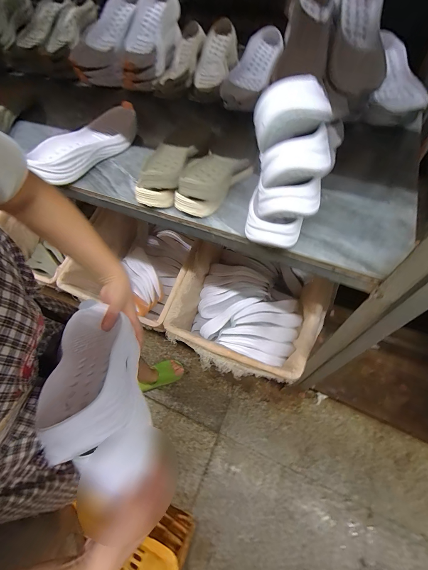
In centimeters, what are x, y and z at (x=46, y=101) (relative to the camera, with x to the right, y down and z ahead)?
(-60.2, -66.3, 90.4)

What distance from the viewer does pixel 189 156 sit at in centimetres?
52.1

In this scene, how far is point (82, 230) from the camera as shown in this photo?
424 millimetres

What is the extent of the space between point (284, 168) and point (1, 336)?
340mm

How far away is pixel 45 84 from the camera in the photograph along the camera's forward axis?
88.9cm

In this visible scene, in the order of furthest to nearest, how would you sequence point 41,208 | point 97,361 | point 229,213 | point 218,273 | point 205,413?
point 205,413, point 218,273, point 229,213, point 41,208, point 97,361

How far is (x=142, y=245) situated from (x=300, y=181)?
112.5cm

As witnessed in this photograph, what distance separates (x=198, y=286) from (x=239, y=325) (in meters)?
0.230

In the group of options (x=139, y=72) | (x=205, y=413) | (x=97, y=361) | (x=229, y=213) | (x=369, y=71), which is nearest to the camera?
(x=97, y=361)

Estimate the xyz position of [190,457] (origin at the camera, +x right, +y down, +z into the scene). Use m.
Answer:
(-0.099, 0.726, 1.056)

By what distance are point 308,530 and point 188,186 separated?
49.08 inches

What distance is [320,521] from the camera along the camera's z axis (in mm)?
941

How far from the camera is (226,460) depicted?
1.045 meters

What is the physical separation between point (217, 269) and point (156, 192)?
22.98 inches

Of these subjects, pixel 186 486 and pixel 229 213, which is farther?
pixel 186 486

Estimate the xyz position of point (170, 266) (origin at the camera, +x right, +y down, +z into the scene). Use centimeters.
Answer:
(-22.1, -9.6, 127.6)

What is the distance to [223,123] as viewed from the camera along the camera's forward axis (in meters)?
0.668

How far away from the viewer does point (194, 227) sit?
47.7cm

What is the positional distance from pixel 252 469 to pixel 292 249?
1.015m

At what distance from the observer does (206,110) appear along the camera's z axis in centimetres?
69.2

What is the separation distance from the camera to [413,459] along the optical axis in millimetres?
1014

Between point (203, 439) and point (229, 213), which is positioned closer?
point (229, 213)

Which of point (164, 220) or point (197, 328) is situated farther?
point (197, 328)
